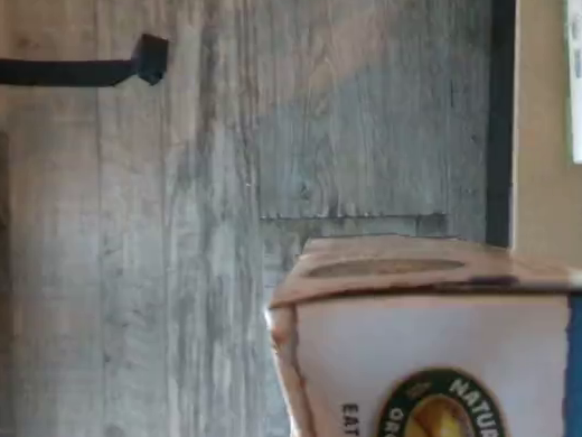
Question: How far from the camera would you say the surface at (210, 138) is (metres)?
Answer: 0.482

Question: For this image, determine the depth of the surface at (254, 173). (in metres)
Answer: 0.480

Question: the surface at (81, 282) further than 0.2 meters from cam
Return a boolean.
Answer: true

Question: the depth at the surface at (156, 15) (metres)?
Answer: 0.485

Question: please estimate depth for the surface at (451, 183)
(in metres)
Answer: 0.471

Question: What's the camera's distance to the surface at (66, 99) (metres)?
Answer: 0.491

